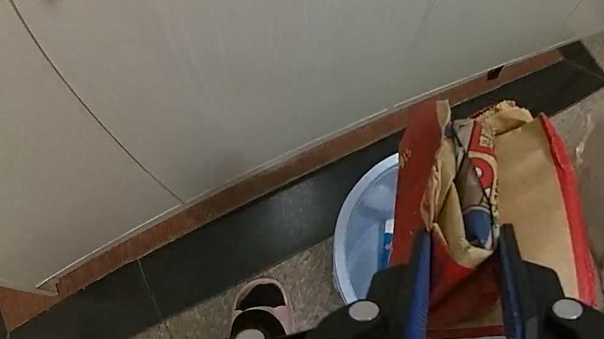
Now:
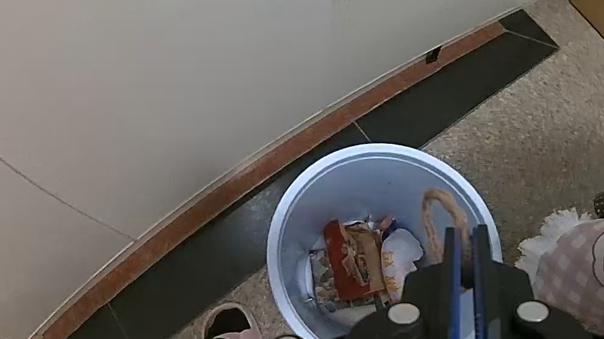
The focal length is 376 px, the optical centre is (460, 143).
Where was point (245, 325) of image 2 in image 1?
[280, 302]
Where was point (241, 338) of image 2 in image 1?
[277, 313]
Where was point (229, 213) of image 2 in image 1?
[275, 194]
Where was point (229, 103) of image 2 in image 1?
[311, 88]
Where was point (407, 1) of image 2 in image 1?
[487, 19]
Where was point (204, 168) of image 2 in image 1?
[269, 145]
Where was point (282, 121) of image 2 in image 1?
[351, 113]
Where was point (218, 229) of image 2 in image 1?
[266, 206]
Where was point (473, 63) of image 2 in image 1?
[529, 85]
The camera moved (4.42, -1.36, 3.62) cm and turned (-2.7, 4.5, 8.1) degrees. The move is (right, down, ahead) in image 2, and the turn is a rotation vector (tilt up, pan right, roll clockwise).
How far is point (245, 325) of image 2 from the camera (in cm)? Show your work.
In image 1: (280, 302)
Lens distortion: too large to triangulate
Depth: about 45.9 cm
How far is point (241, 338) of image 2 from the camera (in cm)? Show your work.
In image 1: (277, 313)
Lens distortion: too large to triangulate
Depth: about 43.4 cm
